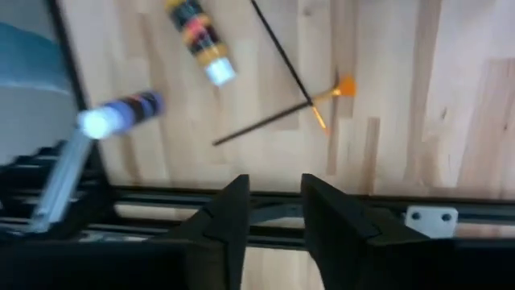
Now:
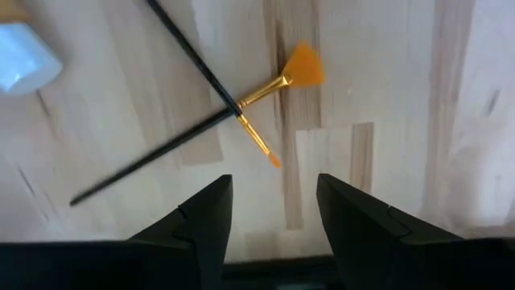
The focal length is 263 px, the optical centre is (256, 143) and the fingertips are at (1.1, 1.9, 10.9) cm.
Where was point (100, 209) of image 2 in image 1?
[227, 151]
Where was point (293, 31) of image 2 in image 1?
[344, 67]
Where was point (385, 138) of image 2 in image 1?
[386, 127]
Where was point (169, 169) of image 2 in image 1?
[269, 131]
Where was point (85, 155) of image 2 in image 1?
[228, 119]
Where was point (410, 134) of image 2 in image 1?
[399, 125]
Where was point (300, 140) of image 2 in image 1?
[341, 123]
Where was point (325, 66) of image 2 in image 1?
[358, 87]
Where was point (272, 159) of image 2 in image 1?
[325, 131]
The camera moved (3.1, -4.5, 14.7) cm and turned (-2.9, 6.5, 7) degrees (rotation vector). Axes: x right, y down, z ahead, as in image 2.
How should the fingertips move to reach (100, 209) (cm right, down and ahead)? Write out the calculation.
Same point in image 1: (227, 151)
Lens distortion: small
Corrected for the turn = (227, 151) rotated by (2.9, -6.5, -7) degrees = (197, 143)
Shift in x = 197 − 100 = 97 px
Pixels from centre = 197 − 256 = -59 px
Depth = (focal length × move right − pixels from centre × move ahead) ÷ shift = (263 × 3.1 − (-59) × 14.7) ÷ 97 = (815.3 − (-867.3)) ÷ 97 = 1682.6 ÷ 97 = 17.3 cm
Right of the camera ≈ -10.4 cm
Down from the camera ≈ 4.4 cm
Offset = (right, down, depth) − fingertips = (-10.4, 4.4, 17.3) − (1.1, 1.9, 10.9) = (-11.5, 2.5, 6.4) cm
Is that point where the fingertips would close? no
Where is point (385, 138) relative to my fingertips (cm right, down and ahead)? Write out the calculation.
Same point in image 1: (386, 127)
Lens distortion: small
Corrected for the turn = (386, 127) rotated by (2.9, -6.5, -7) degrees = (348, 101)
Shift in x = 348 − 385 = -37 px
Pixels from centre = 348 − 256 = 92 px
Depth = (focal length × move right − pixels from centre × move ahead) ÷ shift = (263 × 3.1 − 92 × 14.7) ÷ (-37) = (815.3 − 1352.4) ÷ (-37) = -537.1 ÷ (-37) = 14.5 cm
Right of the camera = (x − centre x) × depth ÷ focal length = (385 − 256) × 14.5 ÷ 263 = 7.1 cm
Down from the camera = (y − centre y) × depth ÷ focal length = (138 − 143) × 14.5 ÷ 263 = -0.3 cm
Offset = (right, down, depth) − fingertips = (7.1, -0.3, 14.5) − (1.1, 1.9, 10.9) = (6.0, -2.2, 3.6) cm
Is that point where the fingertips would close? no
